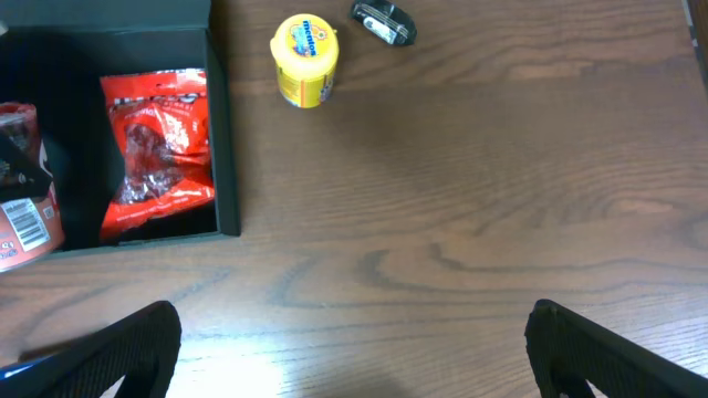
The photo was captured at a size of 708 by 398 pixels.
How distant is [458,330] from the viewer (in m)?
0.380

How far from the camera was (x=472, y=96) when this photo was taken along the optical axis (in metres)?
0.420

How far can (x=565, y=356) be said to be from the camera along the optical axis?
0.078 meters

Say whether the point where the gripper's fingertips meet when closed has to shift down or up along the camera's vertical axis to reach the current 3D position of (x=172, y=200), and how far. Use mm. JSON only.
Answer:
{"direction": "up", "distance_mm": 32}

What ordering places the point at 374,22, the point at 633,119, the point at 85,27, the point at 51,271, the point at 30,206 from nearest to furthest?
the point at 30,206 → the point at 85,27 → the point at 51,271 → the point at 374,22 → the point at 633,119

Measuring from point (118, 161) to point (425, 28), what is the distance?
367mm

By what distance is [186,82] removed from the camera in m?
0.347

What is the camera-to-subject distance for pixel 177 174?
0.316m

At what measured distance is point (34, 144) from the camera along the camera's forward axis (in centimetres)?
26.4

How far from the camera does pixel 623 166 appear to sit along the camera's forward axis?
434 millimetres

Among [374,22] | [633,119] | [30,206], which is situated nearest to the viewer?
[30,206]

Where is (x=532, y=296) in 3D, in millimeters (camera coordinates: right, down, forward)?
(202, 111, 396)

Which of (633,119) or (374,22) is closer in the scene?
(374,22)

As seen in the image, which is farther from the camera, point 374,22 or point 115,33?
point 374,22

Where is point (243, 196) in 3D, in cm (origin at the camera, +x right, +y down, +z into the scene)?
(-11.0, -0.1, 36.9)

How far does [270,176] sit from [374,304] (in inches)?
6.76

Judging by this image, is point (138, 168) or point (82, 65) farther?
point (82, 65)

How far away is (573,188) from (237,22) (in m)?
0.430

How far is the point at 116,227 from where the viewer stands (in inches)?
12.02

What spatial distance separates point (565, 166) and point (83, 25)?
504 millimetres

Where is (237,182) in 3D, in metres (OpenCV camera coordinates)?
(-0.117, -0.015, 0.369)

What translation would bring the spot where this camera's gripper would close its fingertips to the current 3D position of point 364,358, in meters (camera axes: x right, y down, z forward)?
(0.014, 0.129, 0.268)

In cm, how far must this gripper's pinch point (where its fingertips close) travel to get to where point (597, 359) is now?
5.5

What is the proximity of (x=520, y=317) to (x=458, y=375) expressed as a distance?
0.093m

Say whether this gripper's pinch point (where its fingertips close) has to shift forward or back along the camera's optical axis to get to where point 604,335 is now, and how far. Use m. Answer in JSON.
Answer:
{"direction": "back", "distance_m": 0.023}

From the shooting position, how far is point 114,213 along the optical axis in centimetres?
30.3

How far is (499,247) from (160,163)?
0.355 meters
